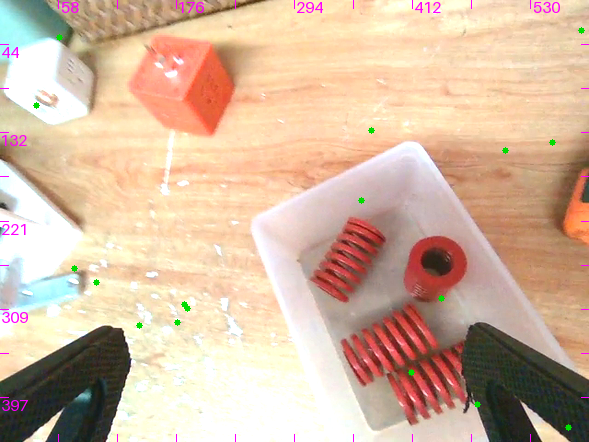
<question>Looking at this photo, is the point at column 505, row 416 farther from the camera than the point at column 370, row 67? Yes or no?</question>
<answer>No</answer>
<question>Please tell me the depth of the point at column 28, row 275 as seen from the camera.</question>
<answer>31.8 centimetres</answer>
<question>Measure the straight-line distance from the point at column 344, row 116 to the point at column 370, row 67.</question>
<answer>5.4 centimetres</answer>
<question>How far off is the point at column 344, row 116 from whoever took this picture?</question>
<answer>30.5 centimetres</answer>
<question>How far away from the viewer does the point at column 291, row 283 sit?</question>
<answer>22.1 centimetres</answer>
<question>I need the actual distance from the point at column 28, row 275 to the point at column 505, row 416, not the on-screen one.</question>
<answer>37.2 centimetres</answer>
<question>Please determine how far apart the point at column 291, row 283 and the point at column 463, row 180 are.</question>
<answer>14.8 centimetres</answer>
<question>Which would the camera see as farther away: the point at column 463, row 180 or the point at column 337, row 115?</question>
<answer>The point at column 337, row 115</answer>
